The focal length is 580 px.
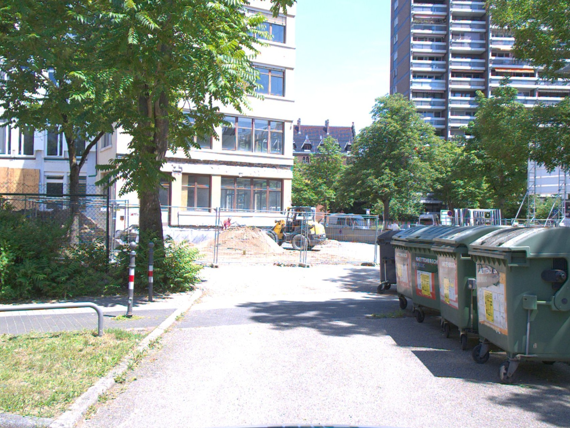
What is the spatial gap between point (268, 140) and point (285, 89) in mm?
4043

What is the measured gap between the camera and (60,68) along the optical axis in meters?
10.5

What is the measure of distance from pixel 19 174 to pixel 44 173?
1873 millimetres

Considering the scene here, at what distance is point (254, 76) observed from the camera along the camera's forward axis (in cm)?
988

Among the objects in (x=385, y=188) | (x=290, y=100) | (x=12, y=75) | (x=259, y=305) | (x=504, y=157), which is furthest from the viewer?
(x=385, y=188)

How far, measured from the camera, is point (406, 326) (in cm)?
870

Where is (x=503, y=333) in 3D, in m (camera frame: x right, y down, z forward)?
(2.18, 1.14, 5.76)

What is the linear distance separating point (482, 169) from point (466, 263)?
123 ft

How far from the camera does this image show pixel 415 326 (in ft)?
28.7

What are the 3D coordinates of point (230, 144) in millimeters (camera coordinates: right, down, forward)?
(-4883, -5901, 51223)

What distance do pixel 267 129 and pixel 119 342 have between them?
3709 cm

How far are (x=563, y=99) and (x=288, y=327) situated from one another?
11.6 metres

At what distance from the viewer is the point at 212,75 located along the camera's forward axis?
361 inches

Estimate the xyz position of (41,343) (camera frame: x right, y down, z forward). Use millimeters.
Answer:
(-2778, 1409, 6556)

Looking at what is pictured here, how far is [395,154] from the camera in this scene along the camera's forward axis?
187 ft

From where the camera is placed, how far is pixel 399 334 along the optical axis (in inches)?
314

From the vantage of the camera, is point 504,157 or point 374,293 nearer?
point 374,293

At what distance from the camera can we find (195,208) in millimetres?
40253

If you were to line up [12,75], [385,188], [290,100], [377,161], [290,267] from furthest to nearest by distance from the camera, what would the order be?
[377,161]
[385,188]
[290,100]
[290,267]
[12,75]

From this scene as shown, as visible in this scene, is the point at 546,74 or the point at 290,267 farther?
the point at 290,267

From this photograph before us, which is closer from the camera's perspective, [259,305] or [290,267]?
[259,305]

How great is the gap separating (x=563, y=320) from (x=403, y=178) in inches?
1872

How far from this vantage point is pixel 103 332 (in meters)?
7.08
